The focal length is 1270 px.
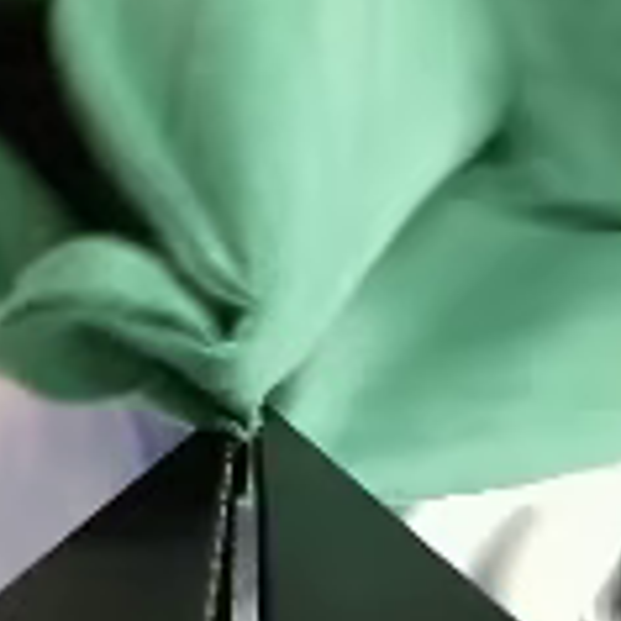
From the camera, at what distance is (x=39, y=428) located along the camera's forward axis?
1.653ft

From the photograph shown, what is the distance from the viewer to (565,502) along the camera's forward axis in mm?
731

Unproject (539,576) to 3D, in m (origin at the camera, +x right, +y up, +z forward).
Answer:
(0.126, -0.146, 0.710)

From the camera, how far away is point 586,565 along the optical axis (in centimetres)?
72.0

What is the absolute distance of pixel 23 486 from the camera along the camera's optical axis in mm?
499

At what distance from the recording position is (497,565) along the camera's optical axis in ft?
2.243

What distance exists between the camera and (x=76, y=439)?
1.694 ft

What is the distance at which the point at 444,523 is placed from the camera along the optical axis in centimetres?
65.2

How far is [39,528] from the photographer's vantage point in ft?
1.653

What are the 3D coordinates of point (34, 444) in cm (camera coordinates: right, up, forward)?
(-11.0, -5.4, 50.2)

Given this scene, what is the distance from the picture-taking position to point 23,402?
49.9 centimetres
